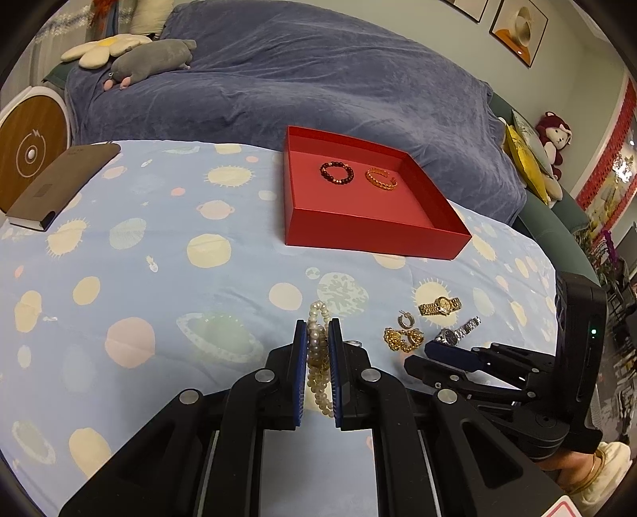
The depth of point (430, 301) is 26.2 centimeters.
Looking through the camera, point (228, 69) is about 78.7 centimeters away.
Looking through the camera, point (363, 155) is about 42.3 centimeters away.
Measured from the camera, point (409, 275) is 27.7 centimeters away.
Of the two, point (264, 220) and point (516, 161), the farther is point (516, 161).
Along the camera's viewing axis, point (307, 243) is 25.7 centimeters out.
